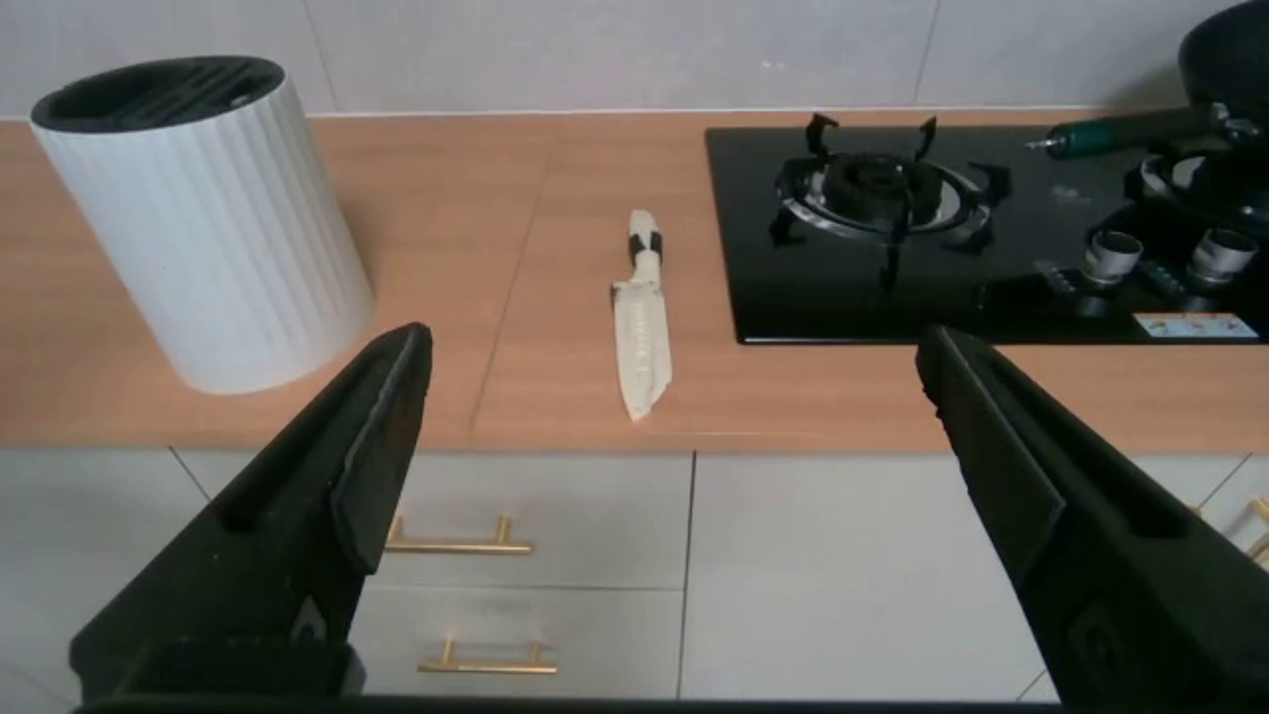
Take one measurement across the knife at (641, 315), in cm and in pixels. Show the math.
True span ≈ 4.2 cm
Edge pixels: (614, 318), (667, 313)
Apparent span = √((667 − 614)² + (318 − 313)²) = 53 px
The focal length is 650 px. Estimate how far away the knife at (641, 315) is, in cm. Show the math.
Distance from the camera = focal length × true span / apparent span = 650 × 4.2 / 53 = 51.5 cm
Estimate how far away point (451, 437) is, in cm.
44.2
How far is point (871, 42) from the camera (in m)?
0.829
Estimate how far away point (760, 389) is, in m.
0.460
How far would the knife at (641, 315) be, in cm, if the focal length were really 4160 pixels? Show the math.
Distance from the camera = focal length × true span / apparent span = 4160 × 4.2 / 53 = 329.7 cm
